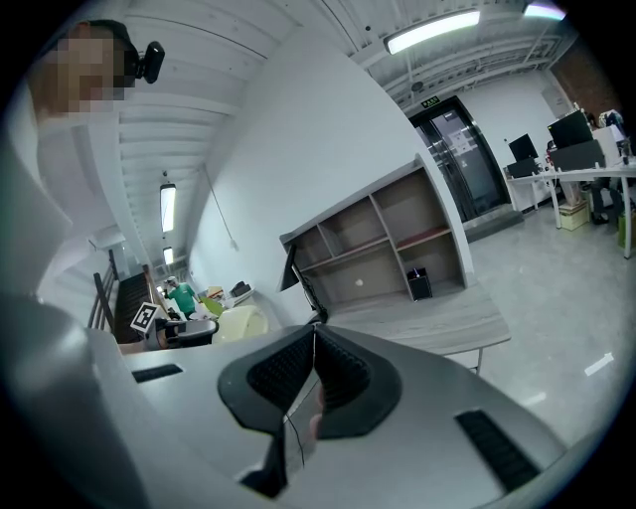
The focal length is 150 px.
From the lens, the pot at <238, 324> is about 0.25 m away.
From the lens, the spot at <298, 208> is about 1.01 m away.
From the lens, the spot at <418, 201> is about 0.62 m away.
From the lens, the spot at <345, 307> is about 0.93 m away.
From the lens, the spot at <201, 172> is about 1.79 m away.
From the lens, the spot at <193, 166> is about 1.62 m away.
